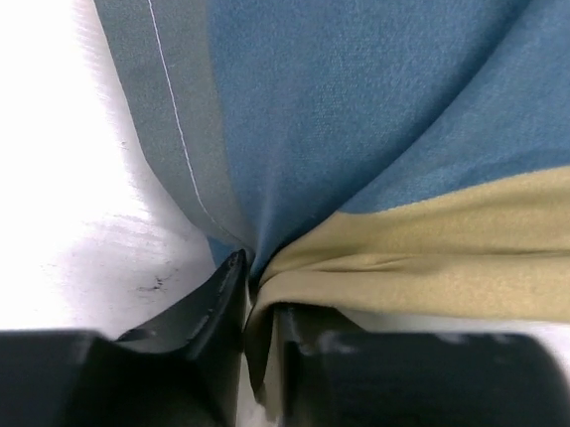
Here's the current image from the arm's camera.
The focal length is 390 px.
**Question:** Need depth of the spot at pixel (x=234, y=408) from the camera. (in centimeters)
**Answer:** Around 11.0 centimeters

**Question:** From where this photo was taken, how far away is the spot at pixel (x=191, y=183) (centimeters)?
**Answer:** Around 15.2 centimeters

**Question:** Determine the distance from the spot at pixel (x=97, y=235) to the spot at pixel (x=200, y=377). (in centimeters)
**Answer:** Around 12.8 centimeters

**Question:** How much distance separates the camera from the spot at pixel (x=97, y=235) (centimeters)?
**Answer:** Around 17.1 centimeters

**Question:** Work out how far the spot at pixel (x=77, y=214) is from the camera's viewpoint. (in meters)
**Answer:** Around 0.168 meters

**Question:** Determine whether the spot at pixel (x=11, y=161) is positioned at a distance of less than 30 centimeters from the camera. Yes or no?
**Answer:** Yes

